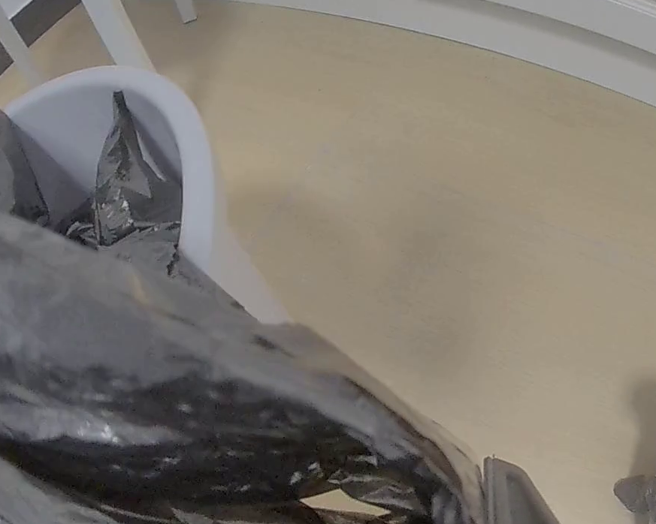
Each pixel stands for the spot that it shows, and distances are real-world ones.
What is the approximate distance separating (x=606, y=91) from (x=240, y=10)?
632mm

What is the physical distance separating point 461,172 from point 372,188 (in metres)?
0.096

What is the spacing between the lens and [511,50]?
17.79 inches

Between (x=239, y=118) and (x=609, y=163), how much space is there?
458 millimetres

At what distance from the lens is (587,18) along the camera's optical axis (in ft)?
1.108

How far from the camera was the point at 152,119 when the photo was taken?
14.8cm

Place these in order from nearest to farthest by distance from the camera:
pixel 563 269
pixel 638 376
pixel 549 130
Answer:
1. pixel 638 376
2. pixel 563 269
3. pixel 549 130

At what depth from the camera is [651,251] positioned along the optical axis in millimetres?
291

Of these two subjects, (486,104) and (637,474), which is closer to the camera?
(637,474)

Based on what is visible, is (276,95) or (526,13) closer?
(526,13)

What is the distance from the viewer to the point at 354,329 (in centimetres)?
33.8

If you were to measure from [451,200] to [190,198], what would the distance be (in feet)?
1.014

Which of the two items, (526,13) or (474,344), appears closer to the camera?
(474,344)

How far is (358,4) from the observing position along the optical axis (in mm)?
540

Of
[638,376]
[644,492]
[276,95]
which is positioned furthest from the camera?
[276,95]

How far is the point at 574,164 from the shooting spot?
0.359 m

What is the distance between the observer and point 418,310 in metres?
0.331

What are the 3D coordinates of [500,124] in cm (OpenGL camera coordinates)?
(19.3, 16.3, -40.7)

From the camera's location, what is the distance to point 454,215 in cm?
36.4

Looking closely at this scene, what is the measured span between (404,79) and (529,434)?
0.437 meters

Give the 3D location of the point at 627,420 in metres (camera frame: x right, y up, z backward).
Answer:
(0.232, -0.134, -0.237)

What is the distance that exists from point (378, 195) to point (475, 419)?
23.4cm

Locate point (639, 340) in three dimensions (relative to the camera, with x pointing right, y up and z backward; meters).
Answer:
(0.264, -0.072, -0.260)
